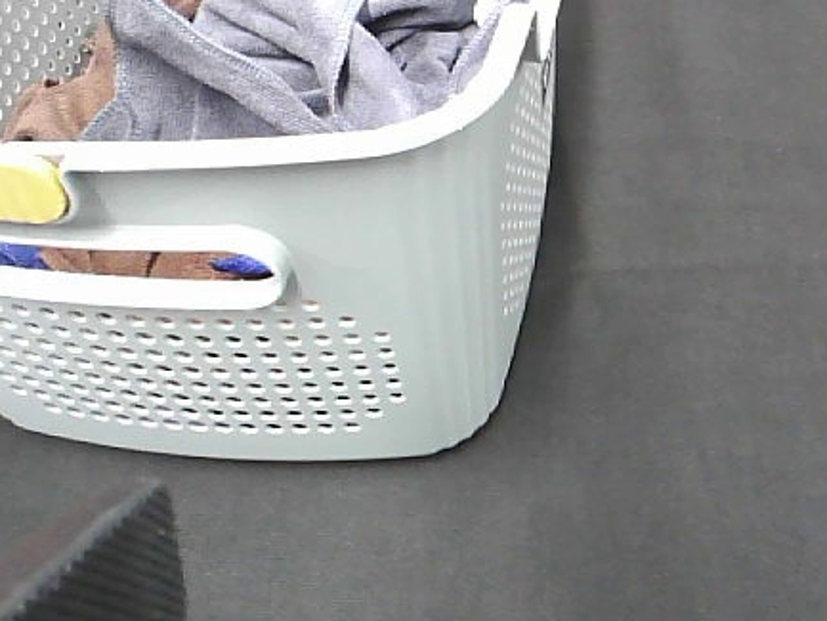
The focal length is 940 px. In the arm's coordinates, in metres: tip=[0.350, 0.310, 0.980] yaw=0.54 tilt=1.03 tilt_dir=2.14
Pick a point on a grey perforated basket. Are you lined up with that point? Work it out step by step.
Grey perforated basket: at (415, 255)
Going straight down, the gripper lands: below the picture
Offset right in the picture ≈ -0.043 m
Offset up in the picture ≈ 0.142 m
Picture right, in the arm's axes = (cos(yaw), sin(yaw)) = (cos(0.54), sin(0.54)) = (0.858, 0.514)
Picture up, in the arm's axes = (-sin(yaw), cos(yaw)) = (-0.514, 0.858)
Move = offset right × picture right + offset up × picture up = -0.043 × (0.858, 0.514) + 0.142 × (-0.514, 0.858) = (-0.110, 0.100) m
Goal = tip + move = (0.350, 0.310) + (-0.110, 0.100) = (0.240, 0.410) m
Length of the move = √((-0.110)² + 0.100²) = 0.149 m
Lined up (within 0.02 m)? 0.149 ≥ 0.02, so no
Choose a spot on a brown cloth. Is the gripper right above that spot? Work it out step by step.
Brown cloth: at (77, 90)
Going straight down, the gripper lands: below the picture
Offset right in the picture ≈ -0.234 m
Offset up in the picture ≈ 0.316 m
Picture right, in the arm's axes = (cos(yaw), sin(yaw)) = (cos(0.54), sin(0.54)) = (0.858, 0.514)
Picture up, in the arm's axes = (-sin(yaw), cos(yaw)) = (-0.514, 0.858)
Move = offset right × picture right + offset up × picture up = -0.234 × (0.858, 0.514) + 0.316 × (-0.514, 0.858) = (-0.363, 0.151) m
Goal = tip + move = (0.350, 0.310) + (-0.363, 0.151) = (-0.013, 0.461) m
Length of the move = √((-0.363)² + 0.151²) = 0.393 m
Lined up (within 0.02 m)? 0.393 ≥ 0.02, so no
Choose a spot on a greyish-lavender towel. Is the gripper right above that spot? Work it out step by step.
Greyish-lavender towel: at (318, 23)
Going straight down, the gripper lands: below the picture
Offset right in the picture ≈ -0.113 m
Offset up in the picture ≈ 0.336 m
Picture right, in the arm's axes = (cos(yaw), sin(yaw)) = (cos(0.54), sin(0.54)) = (0.858, 0.514)
Picture up, in the arm's axes = (-sin(yaw), cos(yaw)) = (-0.514, 0.858)
Move = offset right × picture right + offset up × picture up = -0.113 × (0.858, 0.514) + 0.336 × (-0.514, 0.858) = (-0.270, 0.230) m
Goal = tip + move = (0.350, 0.310) + (-0.270, 0.230) = (0.080, 0.540) m
Length of the move = √((-0.270)² + 0.230²) = 0.355 m
Lined up (within 0.02 m)? 0.355 ≥ 0.02, so no
